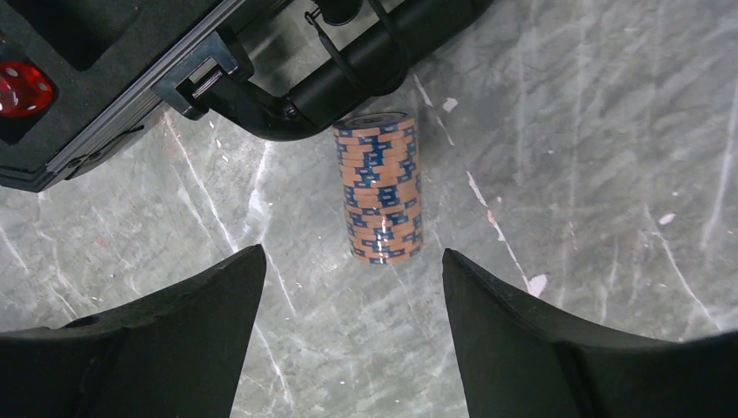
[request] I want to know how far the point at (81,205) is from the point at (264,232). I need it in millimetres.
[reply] 113
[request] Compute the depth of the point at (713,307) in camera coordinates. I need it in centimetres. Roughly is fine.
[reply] 24
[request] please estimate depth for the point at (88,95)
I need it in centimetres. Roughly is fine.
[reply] 15
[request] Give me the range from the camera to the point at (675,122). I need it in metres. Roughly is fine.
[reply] 0.19
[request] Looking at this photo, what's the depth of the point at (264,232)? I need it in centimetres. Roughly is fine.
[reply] 23
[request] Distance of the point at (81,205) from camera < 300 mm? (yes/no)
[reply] Yes.
